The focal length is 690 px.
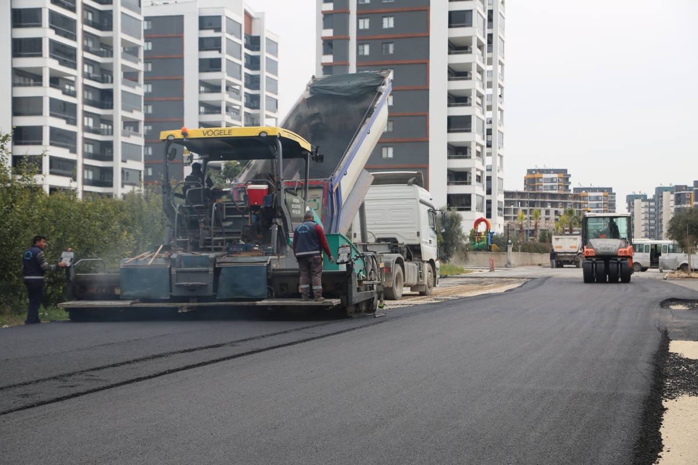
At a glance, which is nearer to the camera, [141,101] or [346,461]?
[346,461]

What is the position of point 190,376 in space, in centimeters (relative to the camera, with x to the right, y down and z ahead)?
(-153, 140, 662)

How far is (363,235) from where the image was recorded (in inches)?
663

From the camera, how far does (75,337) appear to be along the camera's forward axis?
9492mm

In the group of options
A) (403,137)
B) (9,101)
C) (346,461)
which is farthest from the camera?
(403,137)

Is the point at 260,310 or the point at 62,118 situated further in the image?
the point at 62,118

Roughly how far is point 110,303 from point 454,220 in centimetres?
4119

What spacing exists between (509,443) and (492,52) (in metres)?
76.4

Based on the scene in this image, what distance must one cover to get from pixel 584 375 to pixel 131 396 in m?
4.32

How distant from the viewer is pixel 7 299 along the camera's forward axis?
13398mm

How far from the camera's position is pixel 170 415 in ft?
16.8

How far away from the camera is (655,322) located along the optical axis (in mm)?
12086

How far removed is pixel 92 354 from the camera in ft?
26.0

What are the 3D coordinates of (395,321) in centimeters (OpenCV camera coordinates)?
(80, 152, 1168)

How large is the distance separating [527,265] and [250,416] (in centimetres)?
6635

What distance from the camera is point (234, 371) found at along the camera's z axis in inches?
271

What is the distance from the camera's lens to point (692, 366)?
7.51m

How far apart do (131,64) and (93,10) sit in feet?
19.6

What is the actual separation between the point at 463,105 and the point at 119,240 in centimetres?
5405

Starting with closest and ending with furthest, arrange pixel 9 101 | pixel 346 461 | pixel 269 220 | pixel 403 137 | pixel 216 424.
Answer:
pixel 346 461
pixel 216 424
pixel 269 220
pixel 9 101
pixel 403 137

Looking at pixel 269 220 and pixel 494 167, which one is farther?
pixel 494 167

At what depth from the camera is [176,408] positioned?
5.36 metres

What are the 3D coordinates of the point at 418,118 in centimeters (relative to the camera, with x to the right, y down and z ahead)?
(669, -1094, 6594)
